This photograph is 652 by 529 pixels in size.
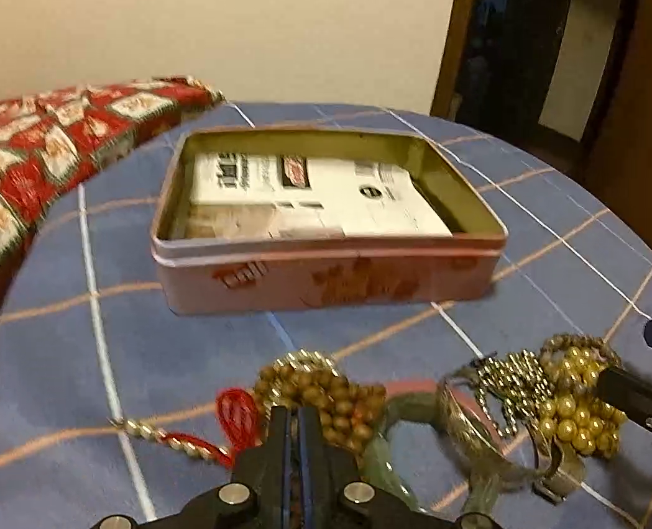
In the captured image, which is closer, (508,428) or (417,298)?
(508,428)

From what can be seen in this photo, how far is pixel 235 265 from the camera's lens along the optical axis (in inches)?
7.17

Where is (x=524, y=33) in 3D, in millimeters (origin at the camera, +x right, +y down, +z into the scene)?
(1538, -1812, 2235)

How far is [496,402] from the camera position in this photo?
17.6 cm

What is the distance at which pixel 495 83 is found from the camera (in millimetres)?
2576

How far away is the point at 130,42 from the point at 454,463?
5.902ft

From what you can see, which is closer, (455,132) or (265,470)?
(265,470)

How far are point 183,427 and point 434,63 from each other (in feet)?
4.66

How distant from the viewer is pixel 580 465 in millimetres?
130

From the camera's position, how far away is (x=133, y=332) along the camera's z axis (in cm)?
17.8

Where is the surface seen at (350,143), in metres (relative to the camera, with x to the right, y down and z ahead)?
(0.022, -0.103, 0.312)

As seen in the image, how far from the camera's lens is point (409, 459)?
0.492 ft

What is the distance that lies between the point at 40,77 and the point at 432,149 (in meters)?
2.11

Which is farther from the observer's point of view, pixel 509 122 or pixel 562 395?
pixel 509 122

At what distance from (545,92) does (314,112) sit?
9.754ft

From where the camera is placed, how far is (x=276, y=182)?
301mm

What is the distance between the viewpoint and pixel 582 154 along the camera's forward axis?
8.706ft

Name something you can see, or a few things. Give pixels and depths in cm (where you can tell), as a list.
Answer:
- brown wooden bead bracelet (323,387)
- red-tasselled string (191,437)
- open pink tin (334,275): 19.8 cm
